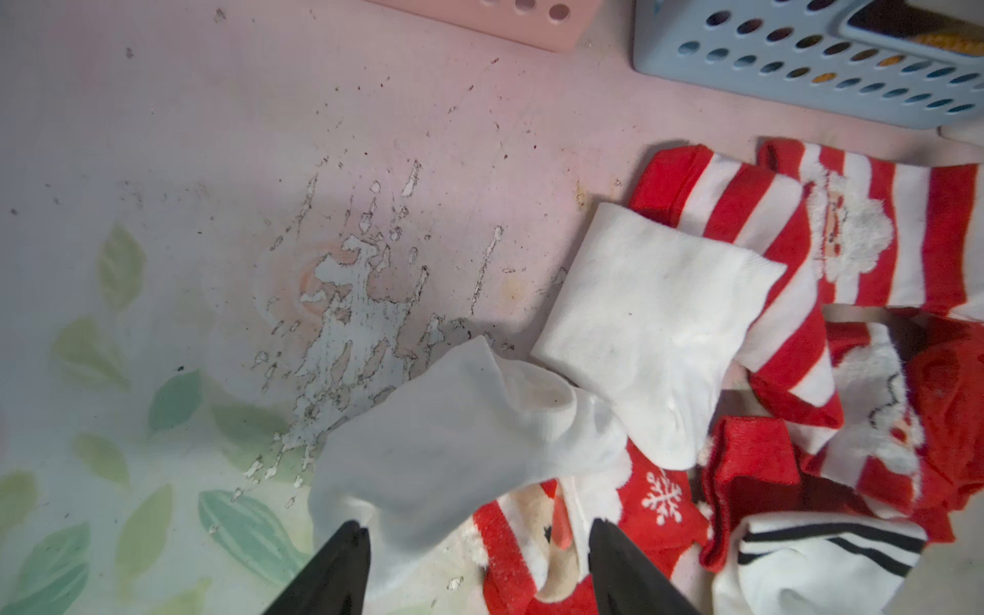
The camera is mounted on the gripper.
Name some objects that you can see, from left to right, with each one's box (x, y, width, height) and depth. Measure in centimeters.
1. red striped sock: [472, 485, 84, 130]; 14.7 cm
2. red snowflake sock: [473, 442, 234, 173]; 14.5 cm
3. white sock: [531, 203, 254, 267]; 15.1 cm
4. red snowflake sock: [630, 146, 213, 308]; 17.1 cm
5. blue plastic basket: [633, 0, 351, 129]; 14.7 cm
6. white sock: [712, 512, 214, 103]; 16.8 cm

